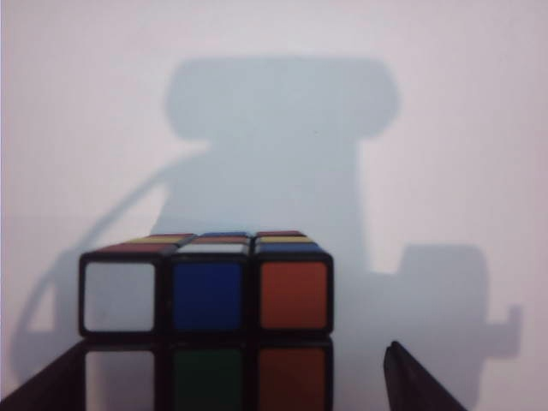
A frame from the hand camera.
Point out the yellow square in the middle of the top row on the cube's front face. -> That square is blue, not yellow.
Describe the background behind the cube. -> It is a plain, pale surface with soft grey-blue shadows cast on it.
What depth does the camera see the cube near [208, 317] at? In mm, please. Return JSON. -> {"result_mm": 85}
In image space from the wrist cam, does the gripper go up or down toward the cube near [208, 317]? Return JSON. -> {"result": "up"}
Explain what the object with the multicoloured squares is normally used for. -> It is a puzzle that people twist to try to get each side to be a single colour.
